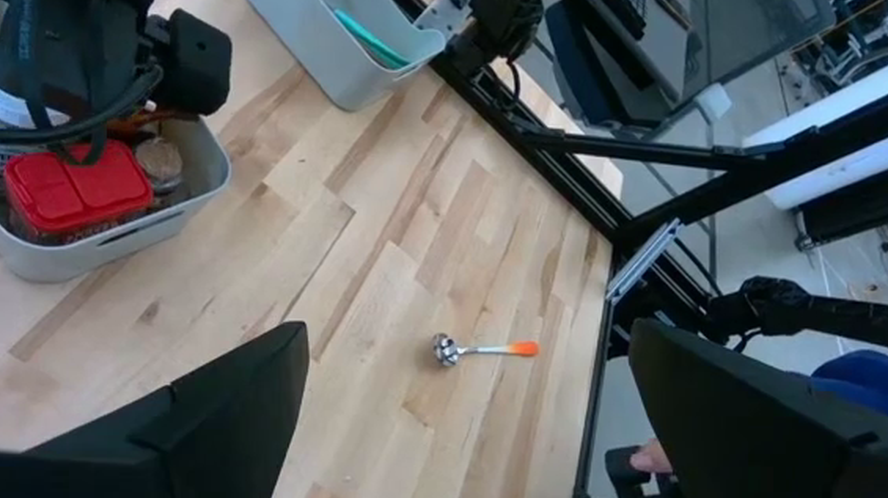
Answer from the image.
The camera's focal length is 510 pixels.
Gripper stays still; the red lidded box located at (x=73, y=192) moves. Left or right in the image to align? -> right
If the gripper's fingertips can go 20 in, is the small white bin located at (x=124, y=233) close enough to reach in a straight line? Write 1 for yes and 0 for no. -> 1
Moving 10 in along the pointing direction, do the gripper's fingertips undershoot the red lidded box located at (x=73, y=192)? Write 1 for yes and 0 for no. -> 0
